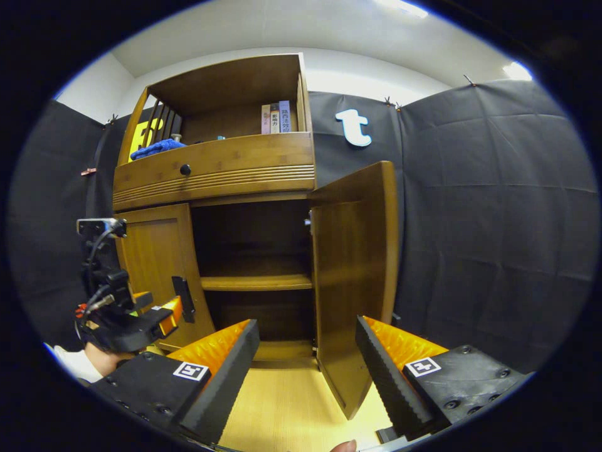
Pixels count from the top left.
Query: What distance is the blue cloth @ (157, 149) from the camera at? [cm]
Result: 42.1 centimetres, roughly.
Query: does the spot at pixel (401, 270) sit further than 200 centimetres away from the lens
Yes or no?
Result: No.
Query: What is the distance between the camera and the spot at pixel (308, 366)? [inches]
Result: 20.1 inches, roughly.
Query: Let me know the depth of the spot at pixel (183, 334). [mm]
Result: 427 millimetres or so.
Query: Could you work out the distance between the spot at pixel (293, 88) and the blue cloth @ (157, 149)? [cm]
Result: The distance is about 59.8 centimetres.
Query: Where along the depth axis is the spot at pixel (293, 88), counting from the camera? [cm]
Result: It's 65.4 centimetres away.
